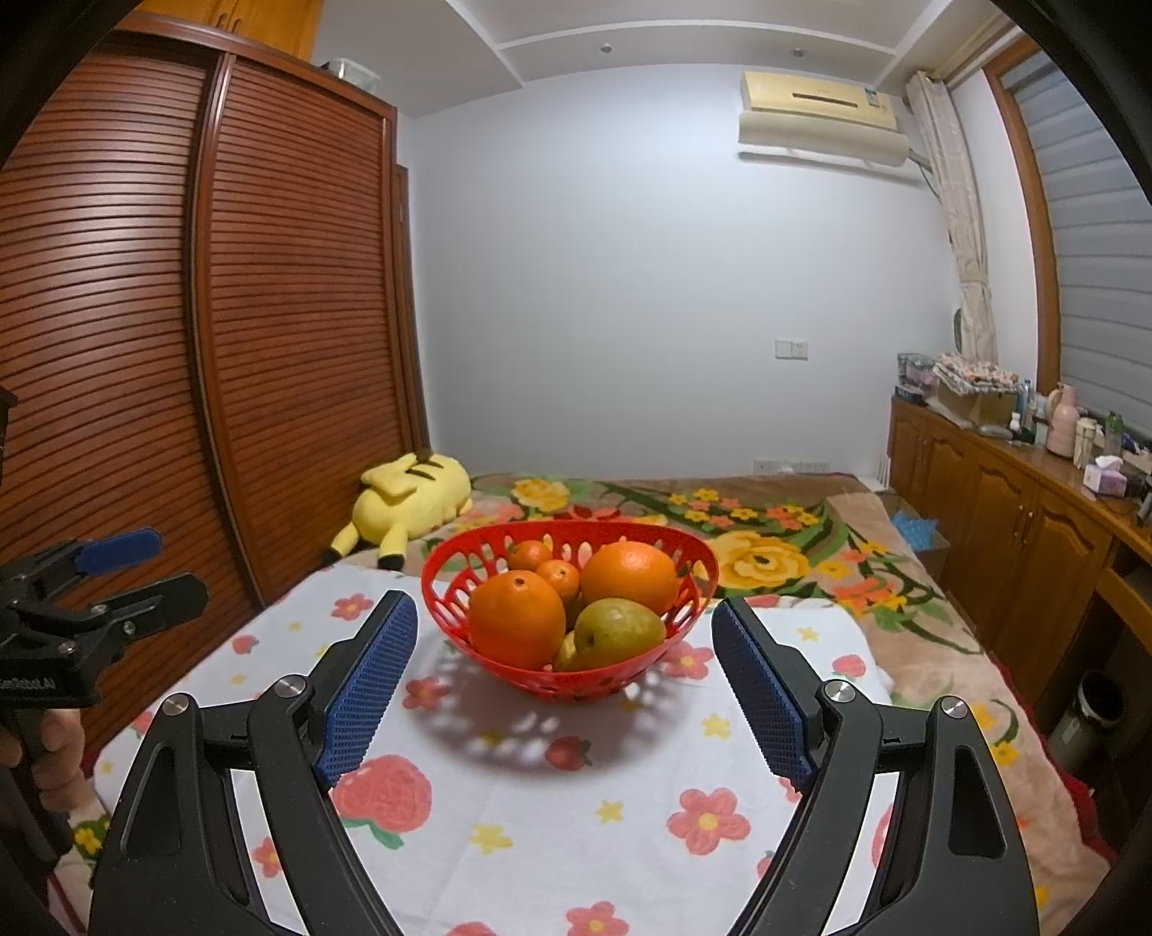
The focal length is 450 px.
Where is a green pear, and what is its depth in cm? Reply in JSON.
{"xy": [618, 623], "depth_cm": 27.9}
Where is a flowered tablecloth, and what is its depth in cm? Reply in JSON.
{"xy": [503, 813], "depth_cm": 23.3}
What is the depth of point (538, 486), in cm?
152.5
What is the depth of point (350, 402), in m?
1.107
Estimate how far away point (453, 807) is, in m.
0.236
